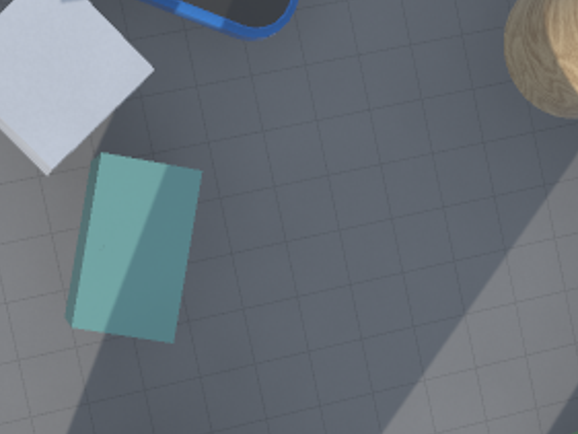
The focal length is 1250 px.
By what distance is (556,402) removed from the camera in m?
0.30

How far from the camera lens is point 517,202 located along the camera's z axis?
0.992ft

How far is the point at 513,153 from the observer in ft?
0.99

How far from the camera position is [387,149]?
0.29 m

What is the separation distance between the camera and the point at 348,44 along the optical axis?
0.29m
